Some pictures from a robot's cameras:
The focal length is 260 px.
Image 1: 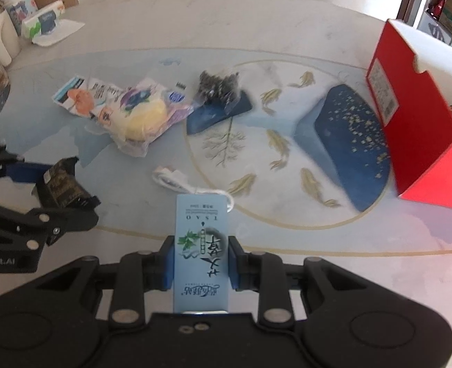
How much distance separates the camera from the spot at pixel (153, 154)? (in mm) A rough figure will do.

245 mm

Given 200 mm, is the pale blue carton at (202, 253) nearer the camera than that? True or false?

true

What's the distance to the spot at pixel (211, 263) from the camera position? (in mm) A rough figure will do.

117 mm

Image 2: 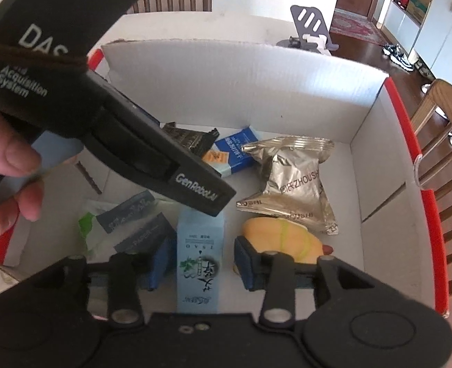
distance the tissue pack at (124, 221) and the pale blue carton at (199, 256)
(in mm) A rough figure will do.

57 mm

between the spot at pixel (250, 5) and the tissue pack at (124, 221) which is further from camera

the spot at pixel (250, 5)

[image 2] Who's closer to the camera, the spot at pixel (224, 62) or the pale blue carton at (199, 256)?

the pale blue carton at (199, 256)

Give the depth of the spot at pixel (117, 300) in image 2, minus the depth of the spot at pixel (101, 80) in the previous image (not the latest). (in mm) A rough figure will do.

-247 mm

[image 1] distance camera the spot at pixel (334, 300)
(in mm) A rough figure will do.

63 mm

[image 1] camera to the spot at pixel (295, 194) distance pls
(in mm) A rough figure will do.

224 mm

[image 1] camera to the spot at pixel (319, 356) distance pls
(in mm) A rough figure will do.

43 mm

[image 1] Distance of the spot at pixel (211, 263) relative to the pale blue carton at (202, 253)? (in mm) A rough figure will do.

6 mm

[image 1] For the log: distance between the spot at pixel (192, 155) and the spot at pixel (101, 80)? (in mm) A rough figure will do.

190 mm

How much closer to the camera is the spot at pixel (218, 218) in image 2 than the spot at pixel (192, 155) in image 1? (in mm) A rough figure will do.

85 mm

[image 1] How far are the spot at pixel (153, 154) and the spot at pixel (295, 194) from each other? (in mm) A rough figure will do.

139 mm

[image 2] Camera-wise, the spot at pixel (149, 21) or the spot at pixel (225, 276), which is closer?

the spot at pixel (225, 276)

